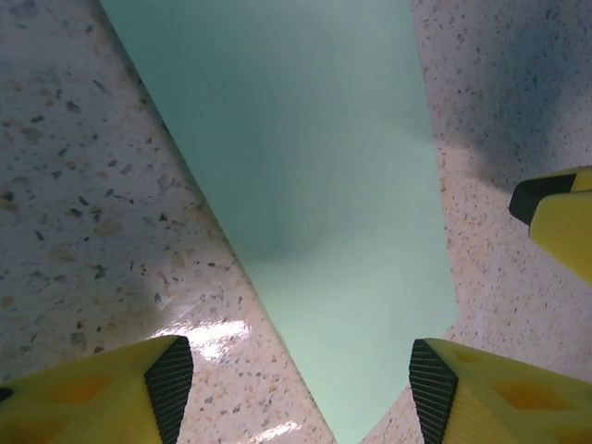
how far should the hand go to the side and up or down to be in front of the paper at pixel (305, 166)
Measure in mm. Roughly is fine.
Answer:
That's 1 mm right and 35 mm up.
